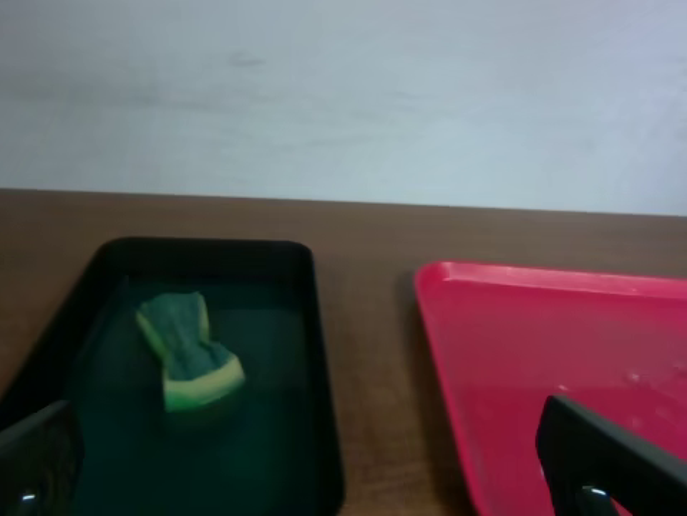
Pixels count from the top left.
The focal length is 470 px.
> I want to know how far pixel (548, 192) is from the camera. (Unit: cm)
66.1 cm
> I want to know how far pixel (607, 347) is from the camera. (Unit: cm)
40.9 cm
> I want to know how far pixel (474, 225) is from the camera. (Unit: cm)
60.5 cm
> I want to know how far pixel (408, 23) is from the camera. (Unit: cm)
52.9 cm
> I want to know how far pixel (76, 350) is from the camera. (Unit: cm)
32.4 cm
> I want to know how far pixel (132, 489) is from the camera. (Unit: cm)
25.0 cm
